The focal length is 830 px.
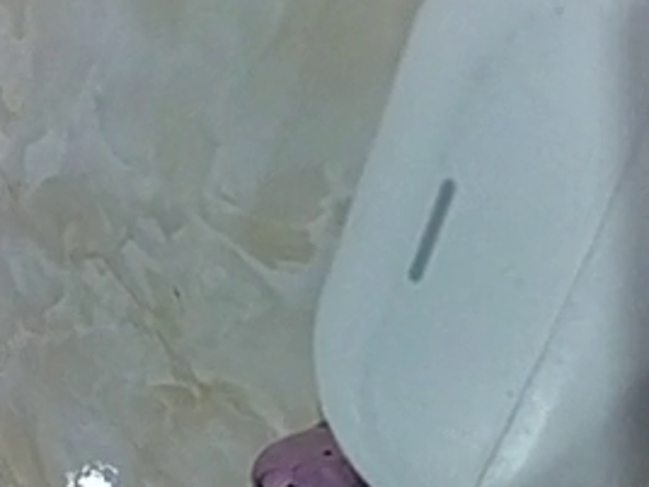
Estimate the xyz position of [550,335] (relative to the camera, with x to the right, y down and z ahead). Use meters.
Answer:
(0.019, 0.008, 0.066)

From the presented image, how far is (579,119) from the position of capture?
0.202 ft

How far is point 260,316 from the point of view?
115 millimetres

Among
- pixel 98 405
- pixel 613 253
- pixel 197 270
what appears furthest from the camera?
pixel 98 405

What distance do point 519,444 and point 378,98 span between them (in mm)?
46

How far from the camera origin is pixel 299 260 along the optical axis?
110 mm

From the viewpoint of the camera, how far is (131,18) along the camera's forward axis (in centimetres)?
11.9

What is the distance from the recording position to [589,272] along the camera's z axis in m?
0.063

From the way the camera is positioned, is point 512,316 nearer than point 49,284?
Yes

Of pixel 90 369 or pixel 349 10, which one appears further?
pixel 90 369

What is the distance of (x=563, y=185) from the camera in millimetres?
63

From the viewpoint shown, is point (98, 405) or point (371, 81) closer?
point (371, 81)

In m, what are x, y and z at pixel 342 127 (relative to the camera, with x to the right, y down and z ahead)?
(0.002, -0.014, 0.102)

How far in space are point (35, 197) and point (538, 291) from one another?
0.102 m

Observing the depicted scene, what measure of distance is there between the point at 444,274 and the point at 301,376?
1.88 inches

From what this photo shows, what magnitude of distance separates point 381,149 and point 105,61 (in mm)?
65

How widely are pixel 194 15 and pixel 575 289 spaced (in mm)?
71

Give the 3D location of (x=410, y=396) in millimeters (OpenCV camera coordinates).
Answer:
(8, 14, 75)

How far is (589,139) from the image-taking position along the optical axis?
62 millimetres

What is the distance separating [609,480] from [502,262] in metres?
0.022

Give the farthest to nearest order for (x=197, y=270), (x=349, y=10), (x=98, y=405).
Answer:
(x=98, y=405), (x=197, y=270), (x=349, y=10)

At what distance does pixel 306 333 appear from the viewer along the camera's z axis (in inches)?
4.39

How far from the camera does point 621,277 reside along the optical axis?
62 millimetres
